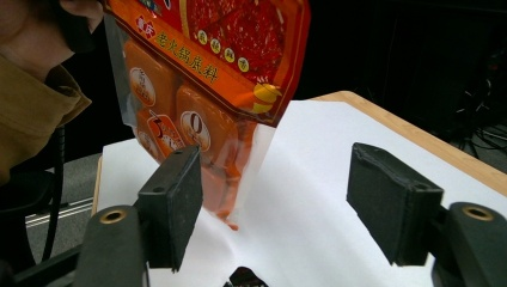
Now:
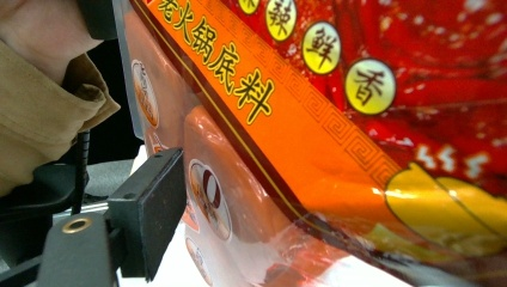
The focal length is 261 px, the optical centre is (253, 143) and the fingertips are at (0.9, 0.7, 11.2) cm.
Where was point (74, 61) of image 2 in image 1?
[52, 69]
